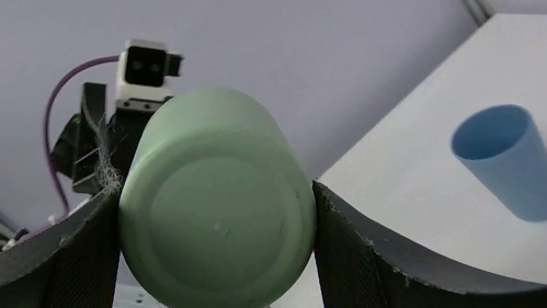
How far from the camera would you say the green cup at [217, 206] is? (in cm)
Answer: 12.2 cm or so.
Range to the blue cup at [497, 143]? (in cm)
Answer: The depth is 52.0 cm.
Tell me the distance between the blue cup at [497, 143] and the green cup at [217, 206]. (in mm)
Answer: It comes to 521 mm.
